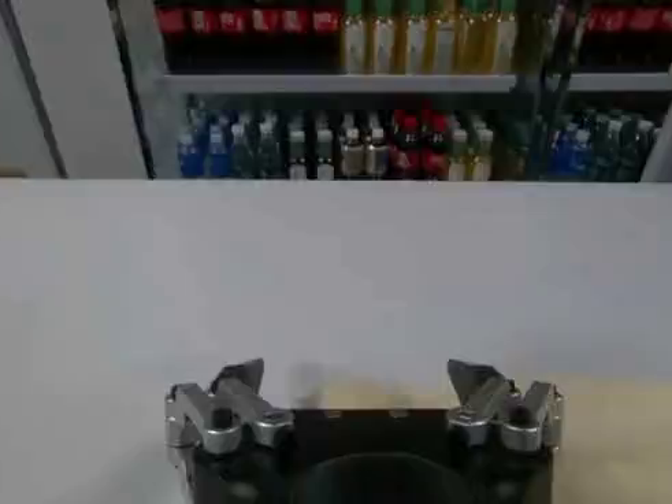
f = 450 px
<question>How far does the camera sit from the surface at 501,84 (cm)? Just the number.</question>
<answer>111.1</answer>
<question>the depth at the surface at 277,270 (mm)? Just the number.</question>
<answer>335</answer>
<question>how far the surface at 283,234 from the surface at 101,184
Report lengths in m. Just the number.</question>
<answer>0.212</answer>
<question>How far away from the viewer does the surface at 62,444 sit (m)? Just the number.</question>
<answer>0.214</answer>
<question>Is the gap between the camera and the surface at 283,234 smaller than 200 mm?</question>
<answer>no</answer>
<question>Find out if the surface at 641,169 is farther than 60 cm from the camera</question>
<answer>yes</answer>
